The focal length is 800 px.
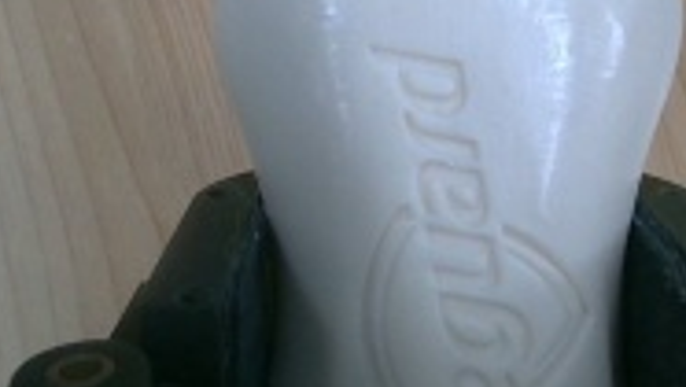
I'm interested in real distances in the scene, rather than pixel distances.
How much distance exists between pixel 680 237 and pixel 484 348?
0.92 inches

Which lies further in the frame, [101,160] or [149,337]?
[101,160]

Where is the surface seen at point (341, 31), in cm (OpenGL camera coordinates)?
(0.0, 1.6, -7.9)

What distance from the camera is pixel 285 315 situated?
3.48 inches

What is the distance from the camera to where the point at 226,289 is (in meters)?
0.074

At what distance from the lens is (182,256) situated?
0.262 ft

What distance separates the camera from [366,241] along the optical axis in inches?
3.20

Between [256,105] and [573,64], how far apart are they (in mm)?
33

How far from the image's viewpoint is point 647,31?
0.083 metres

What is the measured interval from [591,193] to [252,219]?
0.036 m

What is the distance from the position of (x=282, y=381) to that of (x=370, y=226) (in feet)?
0.069

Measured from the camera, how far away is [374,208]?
8.1cm

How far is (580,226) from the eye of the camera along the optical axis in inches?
3.25

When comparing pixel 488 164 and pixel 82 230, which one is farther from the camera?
pixel 82 230

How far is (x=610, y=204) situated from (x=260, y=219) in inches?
1.50

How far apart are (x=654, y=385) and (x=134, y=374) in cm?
5.2

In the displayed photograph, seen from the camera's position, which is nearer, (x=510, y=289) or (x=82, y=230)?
(x=510, y=289)

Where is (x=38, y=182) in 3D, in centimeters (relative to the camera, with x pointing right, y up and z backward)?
(-7.7, 0.3, -20.7)

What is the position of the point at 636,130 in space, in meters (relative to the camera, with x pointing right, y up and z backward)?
(0.032, 0.007, -0.085)

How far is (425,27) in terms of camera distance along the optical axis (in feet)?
0.257

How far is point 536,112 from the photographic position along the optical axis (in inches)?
3.14
